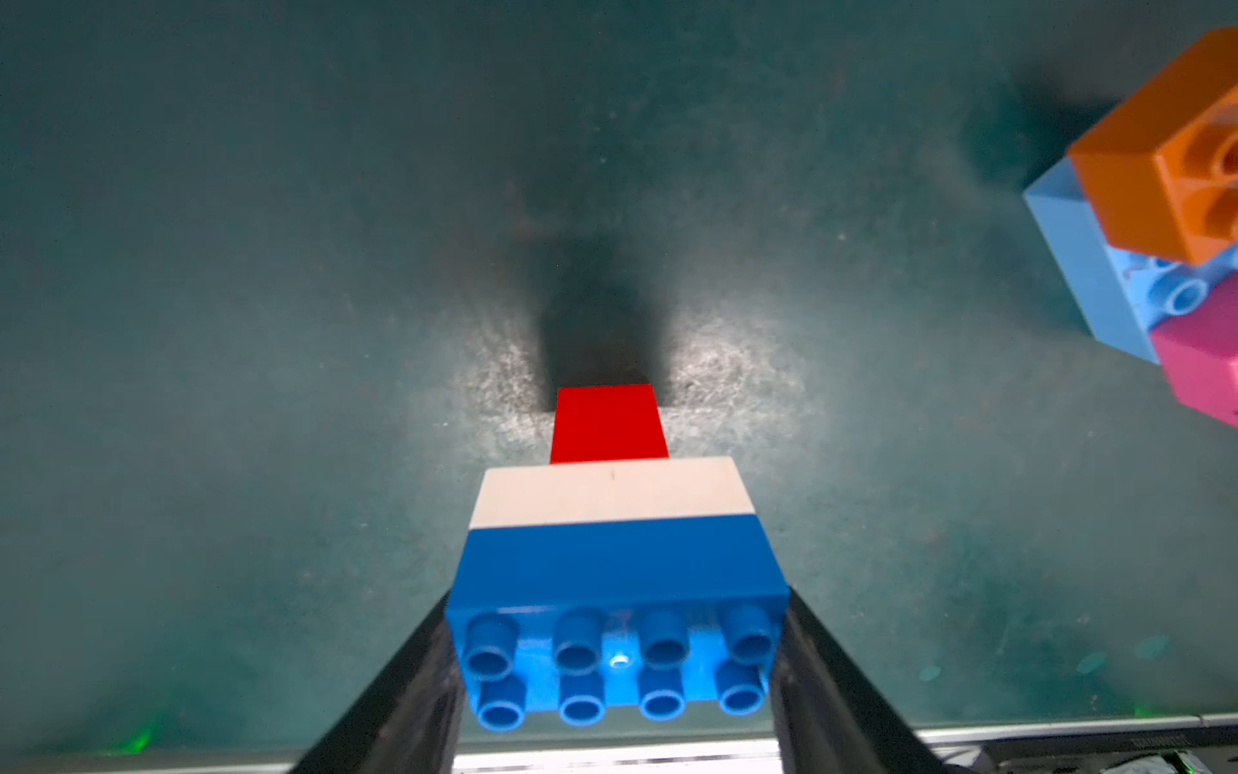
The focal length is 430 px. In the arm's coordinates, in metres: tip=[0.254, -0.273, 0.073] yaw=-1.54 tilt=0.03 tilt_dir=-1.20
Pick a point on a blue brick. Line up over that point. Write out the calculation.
Blue brick: at (565, 589)
Where the gripper would land: (615, 623)
Offset right in the image ≈ -0.008 m
Offset up in the image ≈ 0.021 m
Image right, in the arm's axes = (cos(yaw), sin(yaw)) = (cos(-1.54), sin(-1.54)) = (0.031, -1.000)
Image up, in the arm's axes = (-sin(yaw), cos(yaw)) = (1.000, 0.031)
Move = offset right * image right + offset up * image up = -0.008 * (0.031, -1.000) + 0.021 * (1.000, 0.031) = (0.021, 0.009) m
Goal = tip + move = (0.254, -0.273) + (0.021, 0.009) = (0.275, -0.264) m
Distance to move = sqrt(0.021^2 + 0.009^2) = 0.023 m
Lined up before moving (within 0.02 m)? 0.023 >= 0.02, so no
